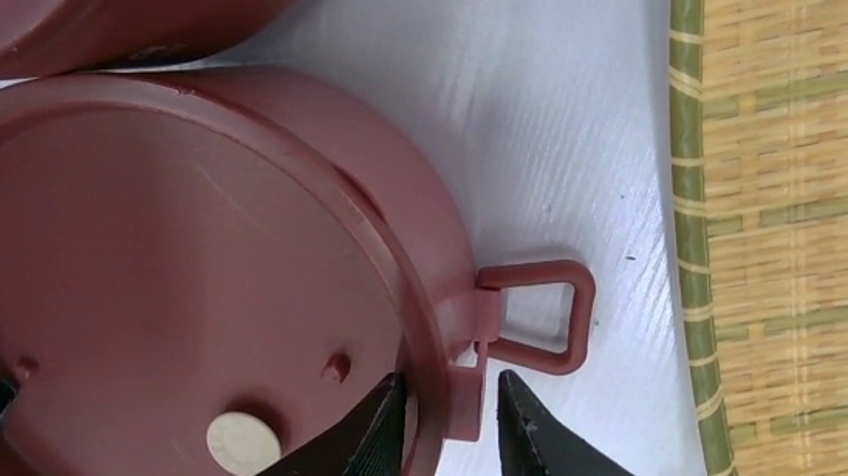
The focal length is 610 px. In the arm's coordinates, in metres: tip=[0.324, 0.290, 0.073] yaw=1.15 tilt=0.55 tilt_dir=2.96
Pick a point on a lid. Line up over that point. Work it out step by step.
Lid: at (169, 283)
Going straight down, the gripper lands at: (447, 379)
Offset right in the picture: about -0.071 m
Offset up in the picture: about 0.021 m
Picture right, in the arm's axes = (cos(yaw), sin(yaw)) = (cos(1.15), sin(1.15)) = (0.408, 0.913)
Picture up, in the arm's axes = (-sin(yaw), cos(yaw)) = (-0.913, 0.408)
Move = offset right * picture right + offset up * picture up = -0.071 * (0.408, 0.913) + 0.021 * (-0.913, 0.408) = (-0.048, -0.056) m
Target = tip + move = (0.324, 0.290) + (-0.048, -0.056) = (0.276, 0.234) m
Length of the move = sqrt((-0.048)^2 + (-0.056)^2) = 0.074 m
Already lined up (within 0.02 m)? 0.074 >= 0.02, so no
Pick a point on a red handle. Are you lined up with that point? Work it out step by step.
Red handle: at (550, 272)
Going straight down, the gripper lands at: (447, 379)
Offset right in the picture: about 0.024 m
Offset up in the picture: about 0.012 m
Picture right, in the arm's axes = (cos(yaw), sin(yaw)) = (cos(1.15), sin(1.15)) = (0.408, 0.913)
Picture up, in the arm's axes = (-sin(yaw), cos(yaw)) = (-0.913, 0.408)
Move = offset right * picture right + offset up * picture up = 0.024 * (0.408, 0.913) + 0.012 * (-0.913, 0.408) = (-0.001, 0.027) m
Target = tip + move = (0.324, 0.290) + (-0.001, 0.027) = (0.323, 0.317) m
Length of the move = sqrt((-0.001)^2 + 0.027^2) = 0.027 m
Lined up (within 0.02 m)? 0.027 >= 0.02, so no
